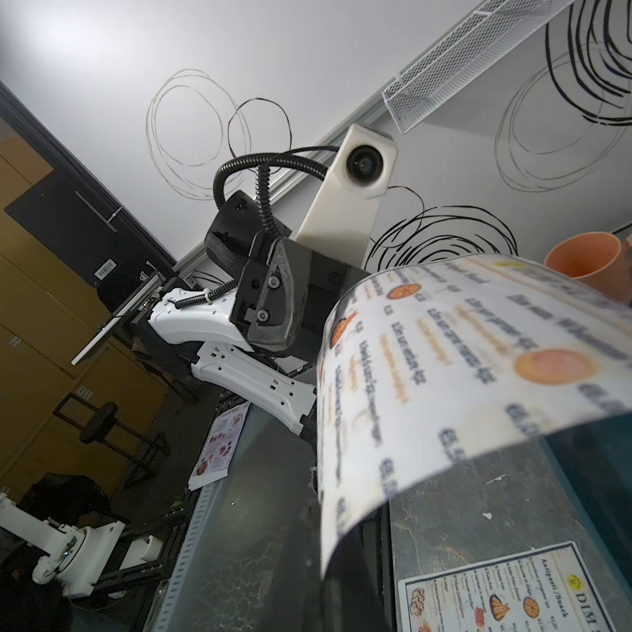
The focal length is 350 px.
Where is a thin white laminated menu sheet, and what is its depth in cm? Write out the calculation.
Location: (531, 591)
Endpoints: (397, 586), (594, 586)
Span in the image = 594 - 397 = 197 px
Actual span: about 20.9 cm
Depth = focal length * actual span / span in the image = 350 * 20.9 / 197 = 37.1 cm
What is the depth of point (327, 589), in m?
0.07
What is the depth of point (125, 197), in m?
0.73
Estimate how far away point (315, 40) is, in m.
0.55
